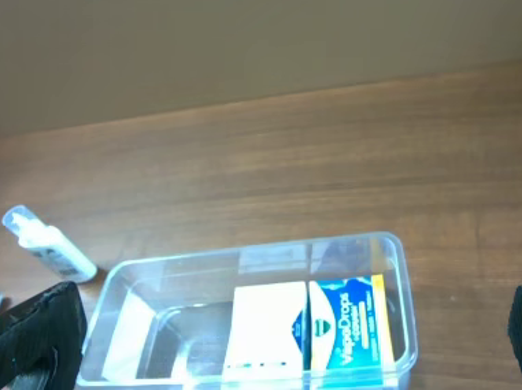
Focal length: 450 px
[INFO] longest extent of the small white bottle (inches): 5.6
